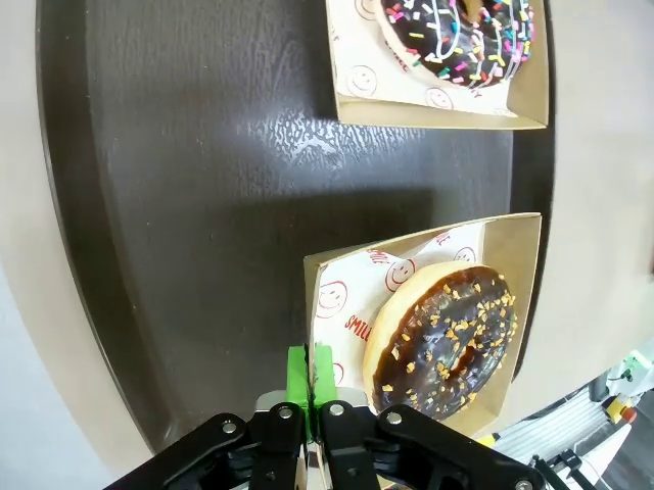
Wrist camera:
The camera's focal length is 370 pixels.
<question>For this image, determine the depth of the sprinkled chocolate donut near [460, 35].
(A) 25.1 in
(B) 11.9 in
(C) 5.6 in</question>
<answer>(C) 5.6 in</answer>
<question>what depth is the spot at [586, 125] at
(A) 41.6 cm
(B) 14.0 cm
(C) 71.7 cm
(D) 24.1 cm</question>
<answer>(D) 24.1 cm</answer>
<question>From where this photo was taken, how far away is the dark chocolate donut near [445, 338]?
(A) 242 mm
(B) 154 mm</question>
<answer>(B) 154 mm</answer>
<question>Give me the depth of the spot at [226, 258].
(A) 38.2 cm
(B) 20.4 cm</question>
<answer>(B) 20.4 cm</answer>
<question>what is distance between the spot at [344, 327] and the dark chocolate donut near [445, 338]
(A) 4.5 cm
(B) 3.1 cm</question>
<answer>(A) 4.5 cm</answer>
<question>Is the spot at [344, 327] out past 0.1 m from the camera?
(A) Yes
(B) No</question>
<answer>(A) Yes</answer>
